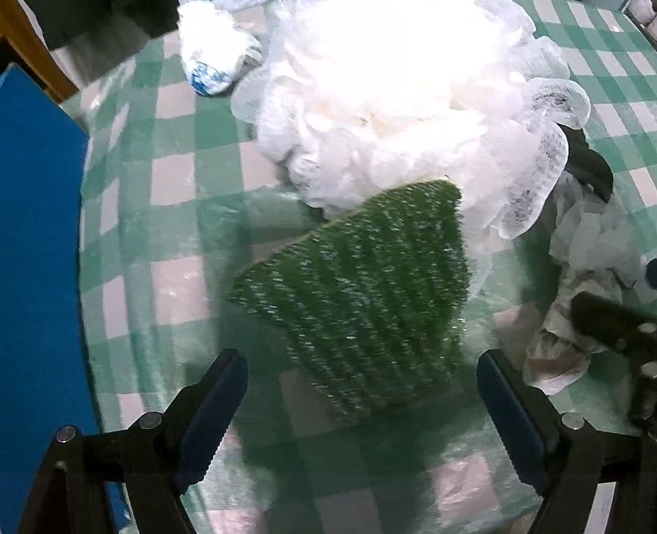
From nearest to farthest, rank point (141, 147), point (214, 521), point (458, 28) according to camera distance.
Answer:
point (458, 28) → point (214, 521) → point (141, 147)

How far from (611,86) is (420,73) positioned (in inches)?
11.46

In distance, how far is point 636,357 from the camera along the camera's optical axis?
0.237 ft

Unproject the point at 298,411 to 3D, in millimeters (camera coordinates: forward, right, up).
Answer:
(157, -16, -73)

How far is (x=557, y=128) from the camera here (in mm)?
94

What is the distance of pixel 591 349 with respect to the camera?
111mm

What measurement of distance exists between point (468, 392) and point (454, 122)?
0.132 meters

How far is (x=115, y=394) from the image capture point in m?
0.167

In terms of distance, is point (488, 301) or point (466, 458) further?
point (488, 301)

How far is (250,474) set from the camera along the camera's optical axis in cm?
14.5

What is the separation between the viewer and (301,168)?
0.422 feet

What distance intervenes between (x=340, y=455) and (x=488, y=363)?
0.095m

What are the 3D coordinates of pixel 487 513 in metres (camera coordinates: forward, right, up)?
(0.122, 0.078, -0.129)

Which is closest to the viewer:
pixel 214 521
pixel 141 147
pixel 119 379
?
pixel 214 521

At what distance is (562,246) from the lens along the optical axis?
142 mm

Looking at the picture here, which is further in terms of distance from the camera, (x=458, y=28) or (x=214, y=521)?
(x=214, y=521)

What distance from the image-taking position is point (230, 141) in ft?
0.645

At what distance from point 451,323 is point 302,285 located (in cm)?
6.6

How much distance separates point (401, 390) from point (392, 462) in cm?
4.7

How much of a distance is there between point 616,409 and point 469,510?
0.106 m

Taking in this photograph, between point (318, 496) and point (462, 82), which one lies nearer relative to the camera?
point (462, 82)

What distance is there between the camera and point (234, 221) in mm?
184

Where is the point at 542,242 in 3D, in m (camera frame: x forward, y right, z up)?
(0.177, 0.133, 0.015)
